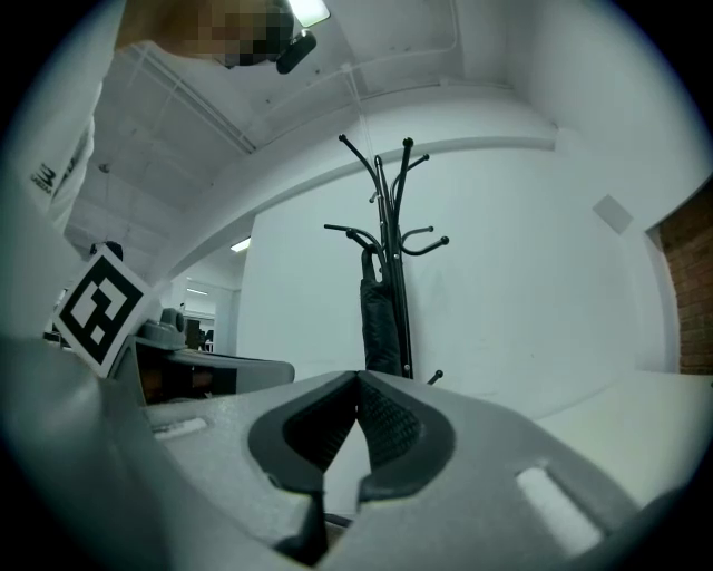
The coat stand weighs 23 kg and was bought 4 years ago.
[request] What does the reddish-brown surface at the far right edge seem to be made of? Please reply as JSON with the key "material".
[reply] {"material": "brick"}
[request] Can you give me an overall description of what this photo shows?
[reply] This is a wide, fisheye view from just behind a gripper with dark, textured fingers, looking into a bright indoor room with white walls. A black coat stand with curved arms stands near the middle with a dark item hanging from it. A black-and-white square marker is on the left, and part of a person can be seen at the upper left.
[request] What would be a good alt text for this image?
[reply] Fisheye view over a gripper toward a black coat stand in front of a white wall.
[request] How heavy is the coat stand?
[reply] The coat stand weighs 23 kg.
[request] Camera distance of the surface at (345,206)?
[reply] 0.97 m.
